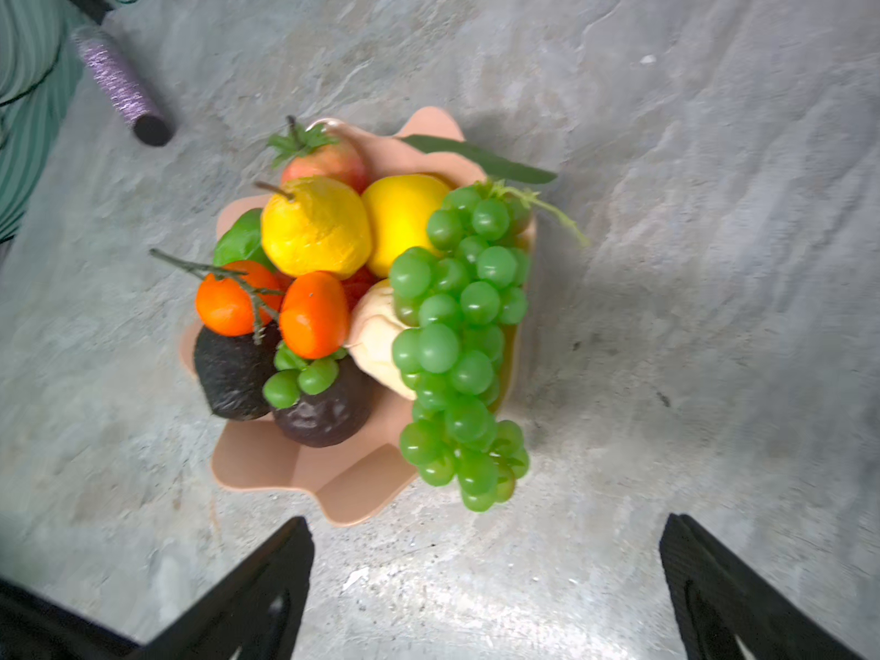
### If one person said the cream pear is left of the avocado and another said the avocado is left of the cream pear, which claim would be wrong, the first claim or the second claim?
the first claim

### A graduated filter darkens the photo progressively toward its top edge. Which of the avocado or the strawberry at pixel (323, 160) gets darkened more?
the strawberry

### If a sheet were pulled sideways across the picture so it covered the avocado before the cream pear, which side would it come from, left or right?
left

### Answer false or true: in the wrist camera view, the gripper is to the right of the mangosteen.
true

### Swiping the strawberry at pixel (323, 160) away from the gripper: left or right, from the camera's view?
left

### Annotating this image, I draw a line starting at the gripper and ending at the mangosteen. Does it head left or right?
left

